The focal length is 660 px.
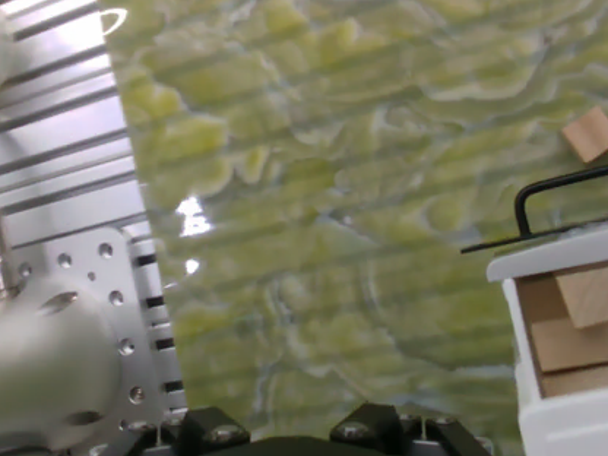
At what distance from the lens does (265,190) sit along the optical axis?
0.576 m

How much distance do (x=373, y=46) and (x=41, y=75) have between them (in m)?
0.319

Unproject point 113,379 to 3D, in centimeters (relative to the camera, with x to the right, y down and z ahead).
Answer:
(-17.5, 13.9, 60.5)

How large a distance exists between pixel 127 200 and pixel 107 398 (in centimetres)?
18.2

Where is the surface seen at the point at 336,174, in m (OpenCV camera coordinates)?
(0.028, -0.045, 0.557)

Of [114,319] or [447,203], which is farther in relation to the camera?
[114,319]

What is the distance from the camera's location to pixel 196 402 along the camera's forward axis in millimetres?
604

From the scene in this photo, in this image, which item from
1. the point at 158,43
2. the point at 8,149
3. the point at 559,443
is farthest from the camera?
the point at 8,149

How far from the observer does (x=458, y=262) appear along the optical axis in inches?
20.95

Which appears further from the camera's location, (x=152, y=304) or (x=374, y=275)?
(x=152, y=304)

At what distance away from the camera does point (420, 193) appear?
0.538 m

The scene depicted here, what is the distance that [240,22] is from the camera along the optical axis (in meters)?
0.574

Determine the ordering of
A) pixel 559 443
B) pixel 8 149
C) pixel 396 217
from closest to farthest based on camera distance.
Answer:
pixel 559 443, pixel 396 217, pixel 8 149

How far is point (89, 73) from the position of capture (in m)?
0.618

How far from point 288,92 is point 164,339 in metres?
0.253

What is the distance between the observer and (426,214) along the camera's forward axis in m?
0.538

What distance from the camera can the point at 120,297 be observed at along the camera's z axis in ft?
2.016

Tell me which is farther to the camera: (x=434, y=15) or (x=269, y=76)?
(x=269, y=76)

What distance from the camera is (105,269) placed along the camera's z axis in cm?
61.3

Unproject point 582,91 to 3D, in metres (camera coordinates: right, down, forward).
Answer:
(0.210, -0.103, 0.500)

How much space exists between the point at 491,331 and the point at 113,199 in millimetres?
358

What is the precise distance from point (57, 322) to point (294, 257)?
213mm

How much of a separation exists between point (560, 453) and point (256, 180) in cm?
33.9
